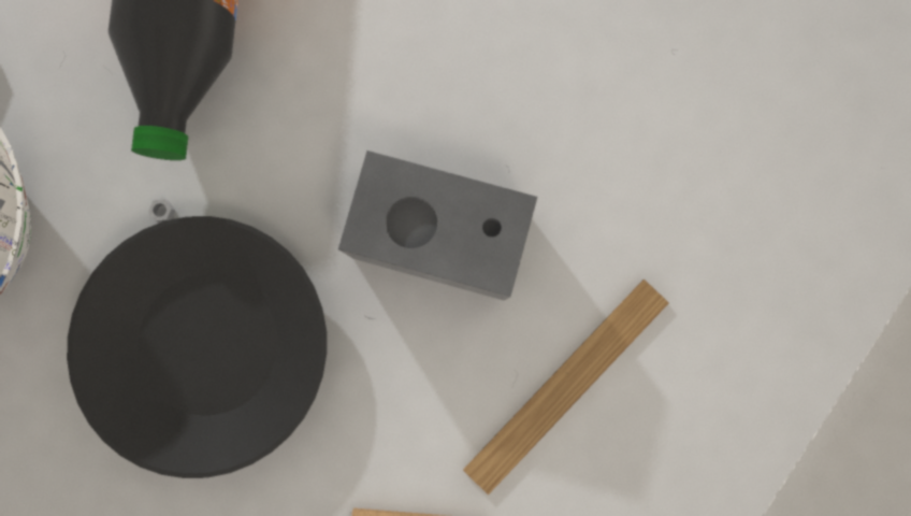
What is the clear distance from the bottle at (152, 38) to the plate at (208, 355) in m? 0.034 m
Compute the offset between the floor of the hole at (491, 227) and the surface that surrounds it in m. 0.008 m
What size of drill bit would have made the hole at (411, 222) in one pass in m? 0.029 m
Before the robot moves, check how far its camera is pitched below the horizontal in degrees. 85 degrees
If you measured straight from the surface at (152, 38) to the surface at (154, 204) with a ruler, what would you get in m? 0.103 m
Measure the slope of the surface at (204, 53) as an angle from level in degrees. 63 degrees
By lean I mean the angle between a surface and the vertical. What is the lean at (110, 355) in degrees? 58 degrees
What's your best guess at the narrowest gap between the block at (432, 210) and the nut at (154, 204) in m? 0.116 m
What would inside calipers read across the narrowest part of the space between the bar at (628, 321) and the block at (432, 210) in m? 0.053 m
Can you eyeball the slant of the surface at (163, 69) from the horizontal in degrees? 31 degrees
